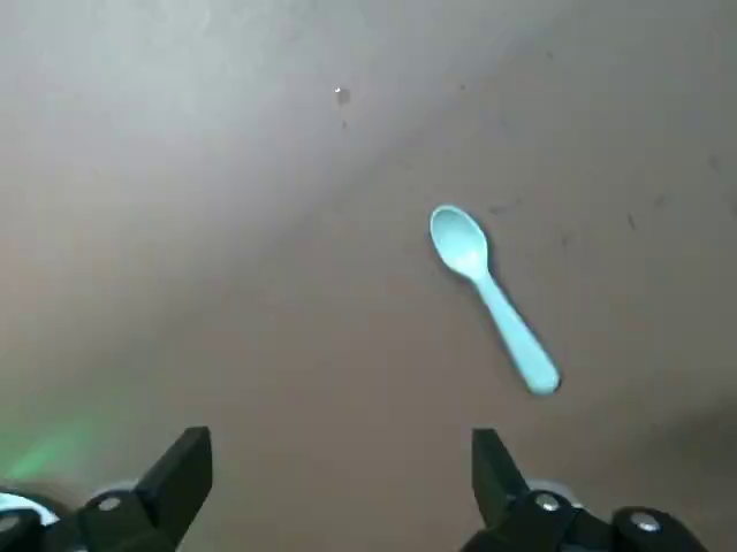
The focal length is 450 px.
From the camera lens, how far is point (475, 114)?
293 millimetres

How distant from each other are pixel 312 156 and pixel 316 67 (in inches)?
2.38

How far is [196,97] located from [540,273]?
28.1cm

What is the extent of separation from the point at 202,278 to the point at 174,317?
0.047 m

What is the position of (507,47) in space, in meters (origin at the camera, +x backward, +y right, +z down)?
(-0.280, 0.087, -0.146)

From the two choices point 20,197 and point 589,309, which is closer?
point 589,309

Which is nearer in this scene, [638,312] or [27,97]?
[638,312]

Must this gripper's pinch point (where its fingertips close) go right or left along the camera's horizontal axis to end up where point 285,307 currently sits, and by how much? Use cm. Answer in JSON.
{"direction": "left", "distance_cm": 5.9}

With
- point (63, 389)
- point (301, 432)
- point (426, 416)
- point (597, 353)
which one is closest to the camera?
point (597, 353)

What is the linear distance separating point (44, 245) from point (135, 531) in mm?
401

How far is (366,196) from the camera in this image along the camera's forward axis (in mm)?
322

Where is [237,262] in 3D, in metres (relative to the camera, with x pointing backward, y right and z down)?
(-0.356, -0.105, -0.012)

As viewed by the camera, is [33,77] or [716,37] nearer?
[716,37]

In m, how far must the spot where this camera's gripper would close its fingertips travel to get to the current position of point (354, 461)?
0.243

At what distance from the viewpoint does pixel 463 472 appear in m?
0.357

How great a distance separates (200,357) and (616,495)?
35.0 cm

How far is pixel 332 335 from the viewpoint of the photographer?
353 mm

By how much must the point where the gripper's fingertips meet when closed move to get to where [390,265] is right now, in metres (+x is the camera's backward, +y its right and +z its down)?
(-0.175, 0.024, -0.064)

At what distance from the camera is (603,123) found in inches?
10.99

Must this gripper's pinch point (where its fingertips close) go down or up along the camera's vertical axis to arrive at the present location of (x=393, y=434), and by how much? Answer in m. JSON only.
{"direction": "down", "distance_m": 0.073}

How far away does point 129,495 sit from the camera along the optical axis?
0.331 feet

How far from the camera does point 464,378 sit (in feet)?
1.111

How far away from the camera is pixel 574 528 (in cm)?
8.9

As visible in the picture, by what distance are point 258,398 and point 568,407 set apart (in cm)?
24.8

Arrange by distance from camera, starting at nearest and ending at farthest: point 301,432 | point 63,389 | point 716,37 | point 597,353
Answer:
point 716,37, point 597,353, point 301,432, point 63,389

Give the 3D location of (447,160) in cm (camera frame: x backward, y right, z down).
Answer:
(-30.4, 5.3, -8.0)

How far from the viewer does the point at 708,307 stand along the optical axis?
11.45 inches
